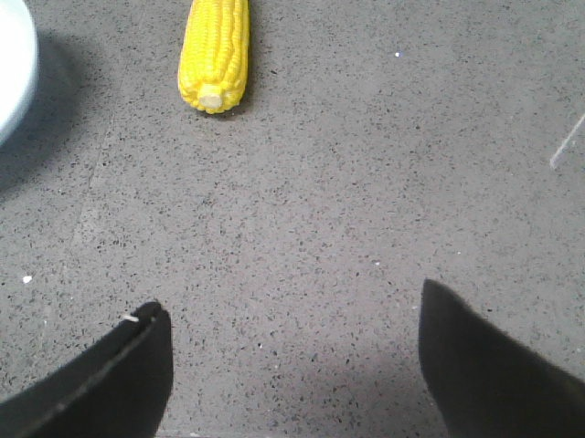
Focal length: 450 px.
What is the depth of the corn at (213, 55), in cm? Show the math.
Actual span ≈ 4.8 cm
Edges: (181, 54), (247, 57)
Span in pixels = √((247 − 181)² + (57 − 54)²) = 66 px
Distance from the camera = focal length × actual span / span in pixels = 450 × 4.8 / 66 = 32.7 cm
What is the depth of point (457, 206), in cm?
30.8
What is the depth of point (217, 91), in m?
0.32
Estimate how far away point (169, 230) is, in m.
0.30
